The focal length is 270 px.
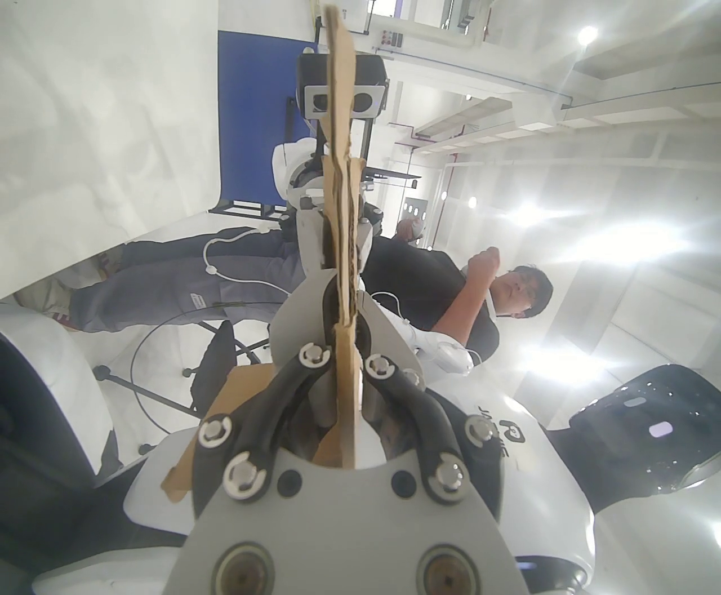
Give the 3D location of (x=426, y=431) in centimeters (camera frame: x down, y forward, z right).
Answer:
(3.5, 7.0, 2.0)

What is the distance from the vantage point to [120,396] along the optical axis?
1219 mm

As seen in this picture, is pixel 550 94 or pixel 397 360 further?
pixel 550 94

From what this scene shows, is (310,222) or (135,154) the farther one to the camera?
(135,154)

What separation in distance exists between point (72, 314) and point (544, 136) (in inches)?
281.41

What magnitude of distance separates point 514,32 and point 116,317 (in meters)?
6.971

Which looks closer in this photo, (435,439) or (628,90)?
(435,439)

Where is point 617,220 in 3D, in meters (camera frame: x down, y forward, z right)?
(-1.136, 3.746, 3.958)

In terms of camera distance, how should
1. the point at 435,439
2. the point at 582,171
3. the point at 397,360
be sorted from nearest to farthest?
the point at 435,439 < the point at 397,360 < the point at 582,171

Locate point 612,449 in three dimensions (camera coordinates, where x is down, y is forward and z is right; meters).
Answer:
(0.219, 0.357, 0.377)

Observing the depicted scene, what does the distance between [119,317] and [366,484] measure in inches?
45.05

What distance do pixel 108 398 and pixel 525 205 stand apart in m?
6.622

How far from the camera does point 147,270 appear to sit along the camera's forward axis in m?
0.890

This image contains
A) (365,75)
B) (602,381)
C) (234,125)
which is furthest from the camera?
(602,381)

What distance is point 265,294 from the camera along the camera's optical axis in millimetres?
890

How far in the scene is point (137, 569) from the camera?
0.986 feet

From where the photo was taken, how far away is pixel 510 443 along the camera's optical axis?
333 mm

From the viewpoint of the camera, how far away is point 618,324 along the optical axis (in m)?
3.511

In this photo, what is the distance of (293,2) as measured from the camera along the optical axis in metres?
3.334

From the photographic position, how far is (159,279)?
34.62 inches

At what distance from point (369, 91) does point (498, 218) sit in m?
6.742

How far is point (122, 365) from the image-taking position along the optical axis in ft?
4.042

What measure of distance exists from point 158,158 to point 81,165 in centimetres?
14.5
